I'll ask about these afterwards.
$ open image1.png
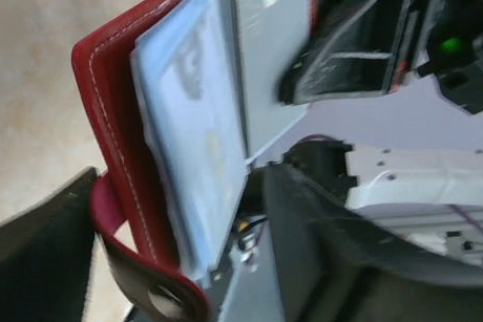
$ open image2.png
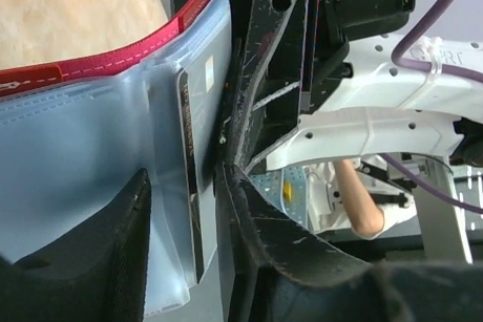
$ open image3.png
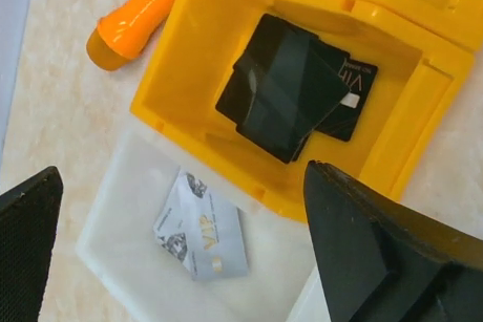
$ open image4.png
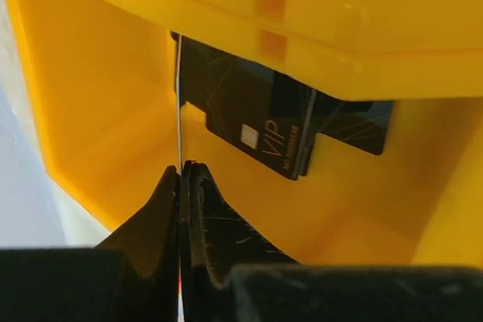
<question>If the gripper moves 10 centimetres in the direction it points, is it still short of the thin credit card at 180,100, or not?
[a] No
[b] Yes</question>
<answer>[a] No</answer>
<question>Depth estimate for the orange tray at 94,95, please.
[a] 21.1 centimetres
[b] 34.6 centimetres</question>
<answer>[a] 21.1 centimetres</answer>
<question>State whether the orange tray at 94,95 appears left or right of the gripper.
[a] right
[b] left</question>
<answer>[b] left</answer>
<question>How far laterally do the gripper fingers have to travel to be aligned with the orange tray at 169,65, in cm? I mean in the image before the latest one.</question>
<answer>Left by 1.4 centimetres</answer>
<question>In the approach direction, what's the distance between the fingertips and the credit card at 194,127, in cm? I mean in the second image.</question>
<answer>0.9 centimetres</answer>
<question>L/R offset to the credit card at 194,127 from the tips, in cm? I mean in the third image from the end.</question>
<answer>Right by 0.2 centimetres</answer>
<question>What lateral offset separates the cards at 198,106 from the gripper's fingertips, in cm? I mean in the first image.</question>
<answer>Right by 0.3 centimetres</answer>
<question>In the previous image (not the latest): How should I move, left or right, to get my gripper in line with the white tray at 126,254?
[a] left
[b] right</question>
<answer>[a] left</answer>
